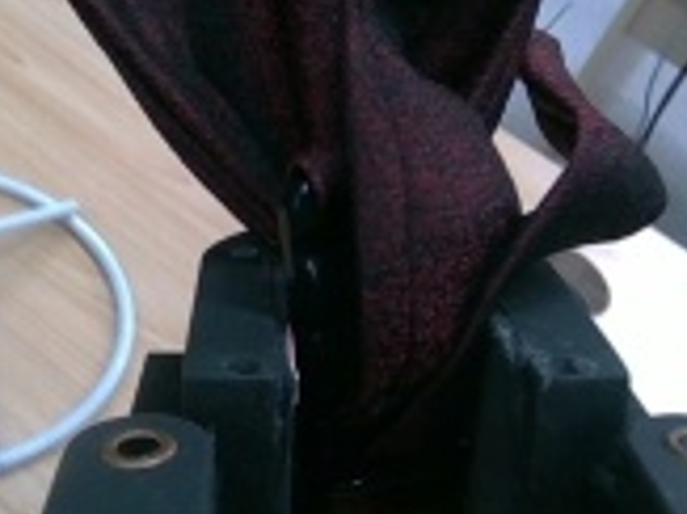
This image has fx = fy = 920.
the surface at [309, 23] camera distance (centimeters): 9
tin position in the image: can't see any tin
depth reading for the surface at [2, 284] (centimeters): 31
